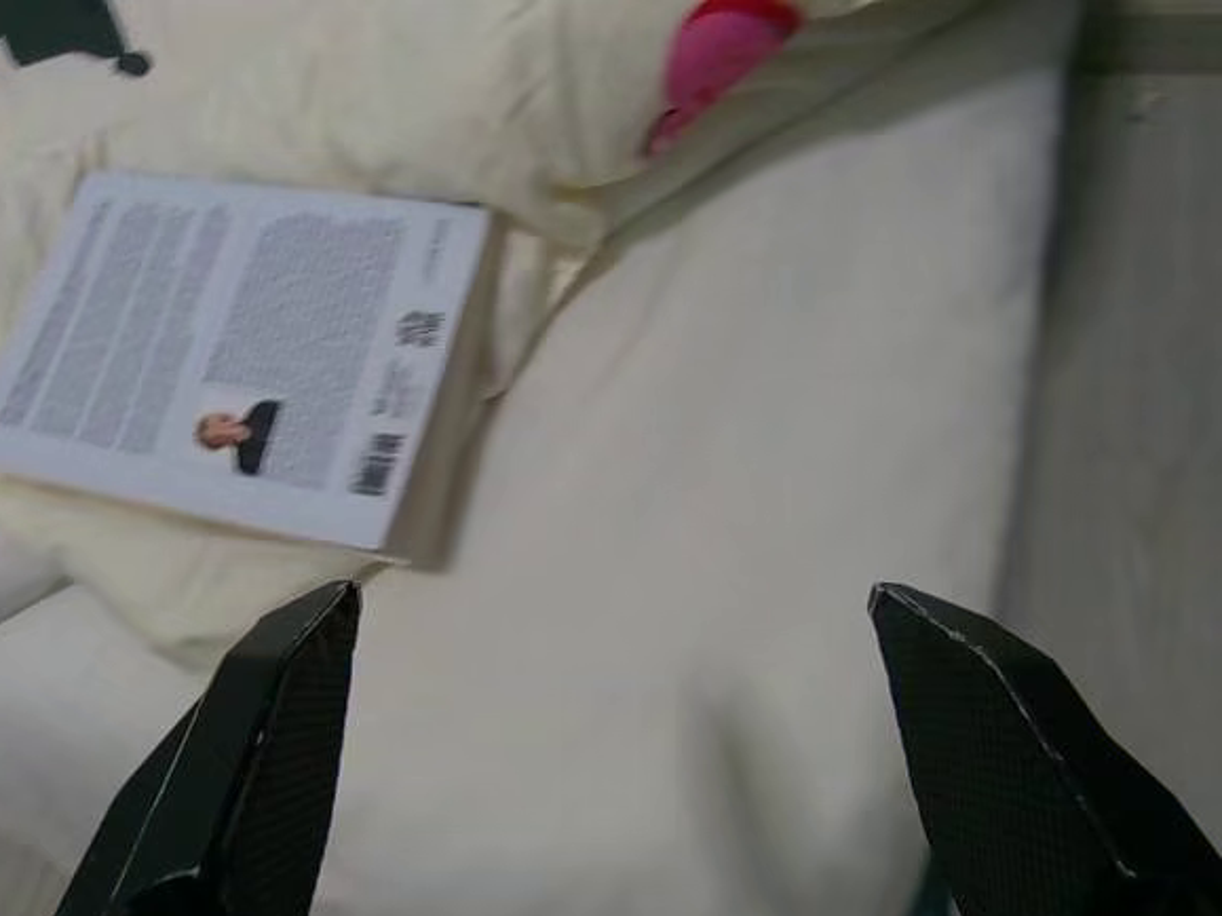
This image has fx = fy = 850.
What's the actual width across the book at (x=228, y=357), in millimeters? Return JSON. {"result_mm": 137}
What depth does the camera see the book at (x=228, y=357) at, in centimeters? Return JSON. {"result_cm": 33.1}
